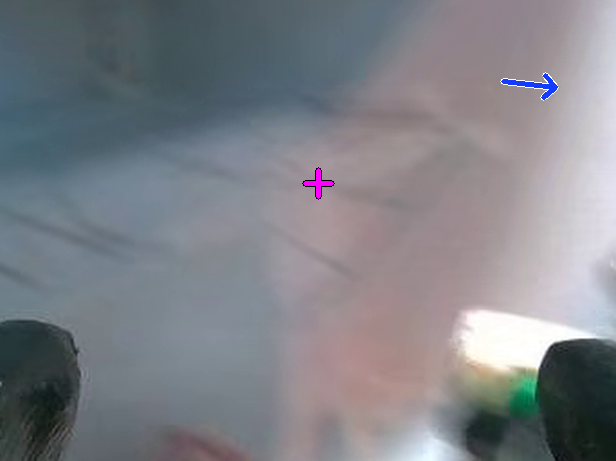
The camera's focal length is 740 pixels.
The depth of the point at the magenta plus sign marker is 0.43m.
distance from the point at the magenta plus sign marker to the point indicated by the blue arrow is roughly 0.14m
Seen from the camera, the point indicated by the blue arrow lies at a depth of 0.35m.
